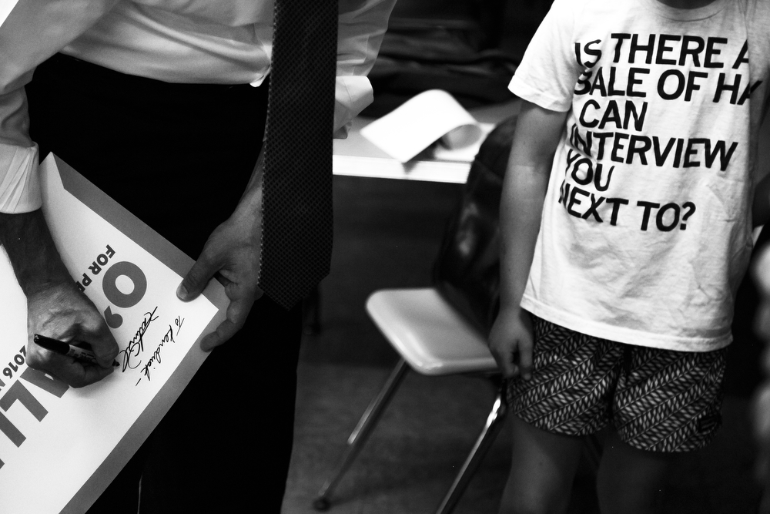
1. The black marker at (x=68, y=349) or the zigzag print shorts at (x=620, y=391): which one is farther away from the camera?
zigzag print shorts
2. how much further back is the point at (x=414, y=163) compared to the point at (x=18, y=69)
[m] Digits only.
1.00
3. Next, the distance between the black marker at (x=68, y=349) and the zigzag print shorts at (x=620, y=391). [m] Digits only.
0.85
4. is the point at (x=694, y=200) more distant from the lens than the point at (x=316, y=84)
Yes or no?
yes
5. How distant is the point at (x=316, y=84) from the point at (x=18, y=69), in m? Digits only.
0.36
